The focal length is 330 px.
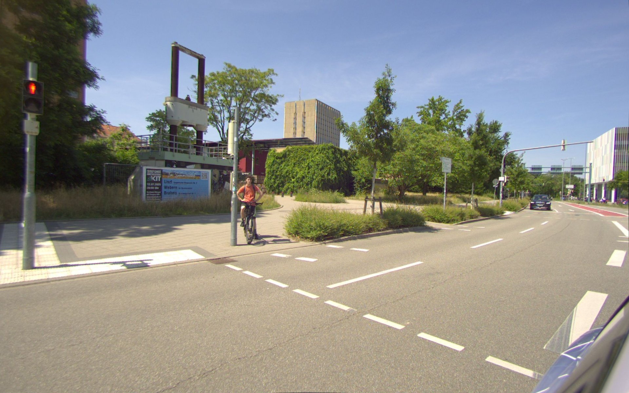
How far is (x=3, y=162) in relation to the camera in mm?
16337

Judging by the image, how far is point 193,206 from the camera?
14.5 meters

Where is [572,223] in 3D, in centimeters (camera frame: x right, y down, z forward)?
(1407, 161, 1743)

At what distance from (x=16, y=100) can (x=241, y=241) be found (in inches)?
378

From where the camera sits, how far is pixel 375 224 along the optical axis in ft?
39.2

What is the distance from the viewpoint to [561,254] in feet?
27.0

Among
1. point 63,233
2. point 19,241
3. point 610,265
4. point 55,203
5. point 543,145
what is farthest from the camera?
point 543,145

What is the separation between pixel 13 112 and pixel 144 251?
26.8 ft

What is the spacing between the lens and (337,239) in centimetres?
988

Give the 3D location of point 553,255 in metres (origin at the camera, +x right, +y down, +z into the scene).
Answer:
(6.03, 1.51, 8.07)

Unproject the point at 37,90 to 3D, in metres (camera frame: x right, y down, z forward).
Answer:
(-4.56, -1.65, 5.43)

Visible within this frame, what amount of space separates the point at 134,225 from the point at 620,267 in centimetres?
1266

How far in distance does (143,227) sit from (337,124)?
746cm

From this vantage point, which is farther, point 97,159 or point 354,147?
point 97,159

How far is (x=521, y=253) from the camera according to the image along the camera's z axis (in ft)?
26.8

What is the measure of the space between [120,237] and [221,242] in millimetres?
2611

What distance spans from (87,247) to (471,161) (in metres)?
20.5

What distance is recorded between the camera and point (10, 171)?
53.8 feet

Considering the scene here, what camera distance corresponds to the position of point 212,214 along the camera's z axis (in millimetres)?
13981

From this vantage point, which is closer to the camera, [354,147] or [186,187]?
[354,147]

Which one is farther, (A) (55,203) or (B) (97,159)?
(B) (97,159)

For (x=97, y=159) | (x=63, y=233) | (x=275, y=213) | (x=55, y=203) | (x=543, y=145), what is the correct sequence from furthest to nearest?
(x=543, y=145)
(x=97, y=159)
(x=275, y=213)
(x=55, y=203)
(x=63, y=233)

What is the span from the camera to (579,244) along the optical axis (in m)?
9.97
